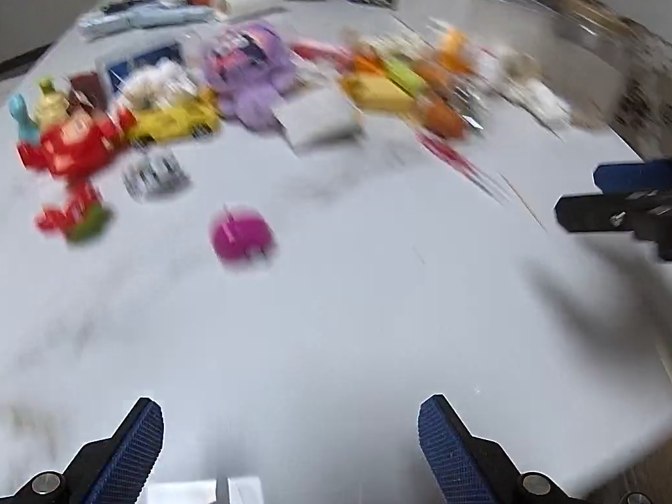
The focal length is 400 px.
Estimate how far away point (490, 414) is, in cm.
17.2
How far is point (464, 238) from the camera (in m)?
0.236
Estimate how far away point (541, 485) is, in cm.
6.9
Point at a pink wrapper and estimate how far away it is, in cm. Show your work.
Location: (243, 234)
Opposite edges: (209, 241), (272, 230)
Size in pixels = √((272 − 209)² + (241 − 230)²) = 64 px
Physical size ≈ 3.5 cm
Depth = focal length × physical size / size in pixels = 400 × 3.5 / 64 = 21.9 cm
